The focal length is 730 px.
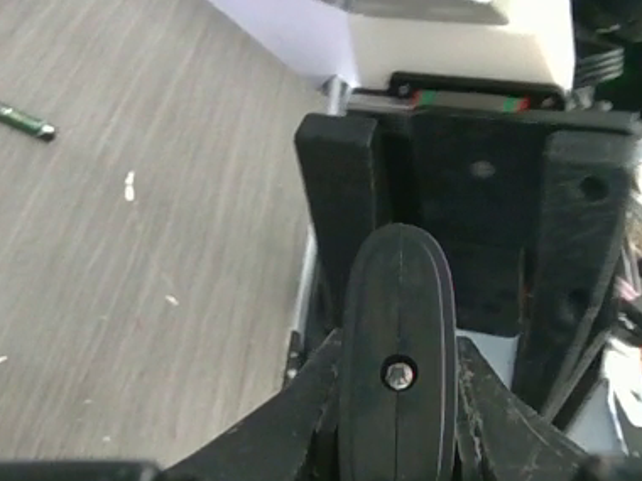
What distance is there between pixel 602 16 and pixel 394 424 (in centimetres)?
18.6

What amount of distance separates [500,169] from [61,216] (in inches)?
13.87

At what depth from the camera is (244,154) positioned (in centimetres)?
64.2

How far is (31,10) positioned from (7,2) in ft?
0.055

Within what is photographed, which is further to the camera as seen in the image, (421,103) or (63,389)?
(63,389)

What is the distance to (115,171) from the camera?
53.1 centimetres

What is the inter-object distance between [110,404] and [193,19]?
1.326ft

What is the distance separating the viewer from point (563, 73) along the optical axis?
182 mm

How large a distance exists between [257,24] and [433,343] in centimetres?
71.8

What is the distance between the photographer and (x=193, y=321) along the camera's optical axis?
0.504 meters

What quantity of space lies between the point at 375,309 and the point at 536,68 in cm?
11.0

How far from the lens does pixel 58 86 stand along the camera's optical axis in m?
0.537

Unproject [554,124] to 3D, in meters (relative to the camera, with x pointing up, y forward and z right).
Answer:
(0.029, 0.176, 0.058)

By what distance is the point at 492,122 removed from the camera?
0.183 m

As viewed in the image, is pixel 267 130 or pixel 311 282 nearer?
pixel 311 282

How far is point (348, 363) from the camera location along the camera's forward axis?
0.091 meters

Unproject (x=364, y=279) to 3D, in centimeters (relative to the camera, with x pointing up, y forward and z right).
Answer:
(-0.5, 9.6, 0.6)

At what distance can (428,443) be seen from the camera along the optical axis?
86 millimetres

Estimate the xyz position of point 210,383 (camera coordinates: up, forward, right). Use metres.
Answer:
(-0.093, 0.484, -0.070)

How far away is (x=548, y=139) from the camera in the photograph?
0.586 feet

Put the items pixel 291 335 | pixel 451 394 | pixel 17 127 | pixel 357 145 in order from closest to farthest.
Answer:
1. pixel 451 394
2. pixel 357 145
3. pixel 17 127
4. pixel 291 335

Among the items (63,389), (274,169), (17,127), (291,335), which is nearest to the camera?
(63,389)

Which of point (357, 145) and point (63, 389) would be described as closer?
point (357, 145)
